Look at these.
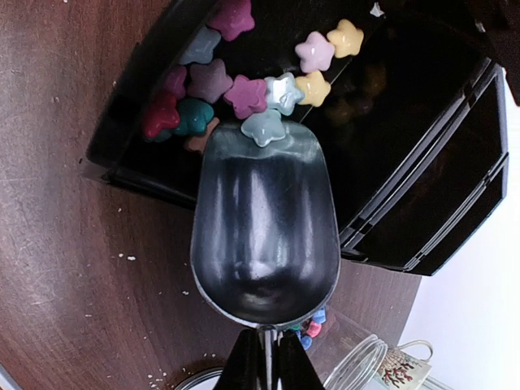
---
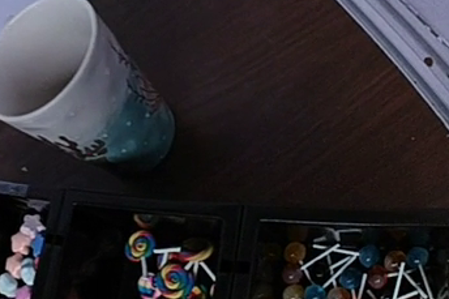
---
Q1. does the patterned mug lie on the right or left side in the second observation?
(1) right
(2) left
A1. (2) left

